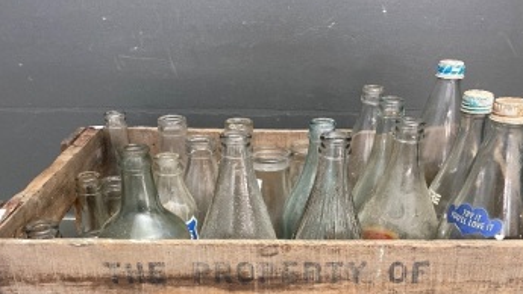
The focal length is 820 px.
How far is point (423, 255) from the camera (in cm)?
60.6
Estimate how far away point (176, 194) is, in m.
0.721
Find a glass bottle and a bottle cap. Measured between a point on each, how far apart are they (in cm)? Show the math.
Glass bottle: at (496, 182), depth ≈ 66.4 cm
Bottle cap: at (511, 111), depth ≈ 60.4 cm
Offset across the image ≈ 4.8 cm
Depth offset = 66.4 - 60.4 = 6.0 cm
Distance = sqrt(offset across the image^2 + depth offset^2) = sqrt(4.8^2 + 6.0^2) = 7.7 cm
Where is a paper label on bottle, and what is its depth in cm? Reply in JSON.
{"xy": [475, 222], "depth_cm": 66.4}
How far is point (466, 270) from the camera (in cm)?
61.4
